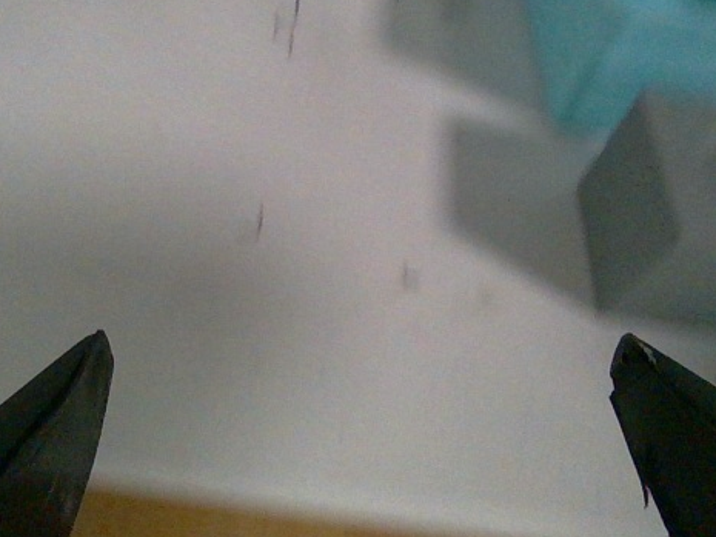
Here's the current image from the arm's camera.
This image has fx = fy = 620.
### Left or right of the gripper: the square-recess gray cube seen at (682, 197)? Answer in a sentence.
That's right.

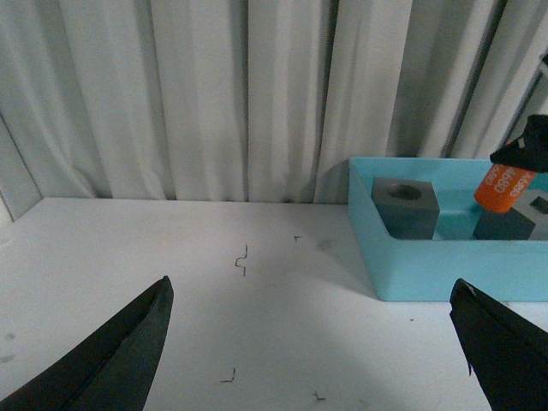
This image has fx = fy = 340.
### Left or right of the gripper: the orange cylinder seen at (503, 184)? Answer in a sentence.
That's right.

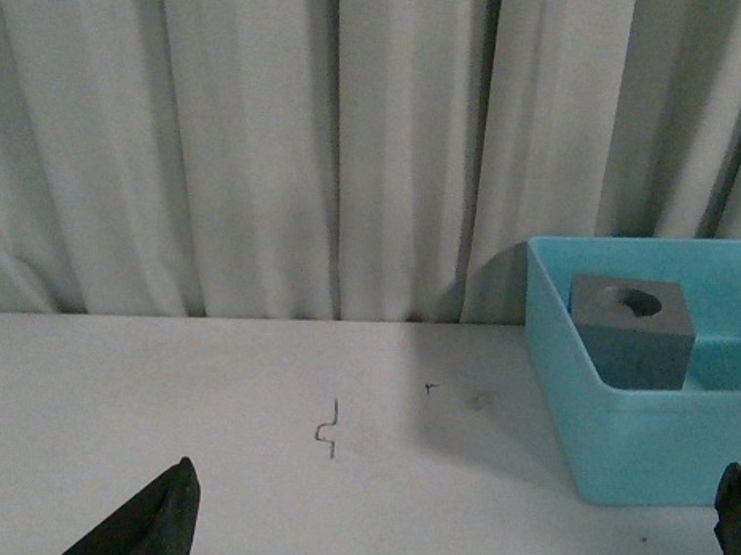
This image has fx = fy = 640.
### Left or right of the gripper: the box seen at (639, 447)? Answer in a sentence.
That's right.

